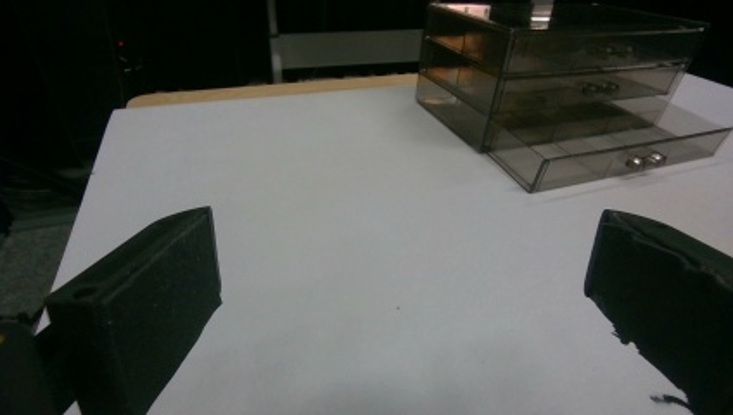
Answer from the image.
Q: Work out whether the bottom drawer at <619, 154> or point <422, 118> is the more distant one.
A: Point <422, 118>
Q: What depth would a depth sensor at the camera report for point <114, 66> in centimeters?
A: 121.3 cm
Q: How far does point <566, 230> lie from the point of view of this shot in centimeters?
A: 26.0 cm
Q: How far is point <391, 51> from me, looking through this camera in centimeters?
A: 181.2 cm
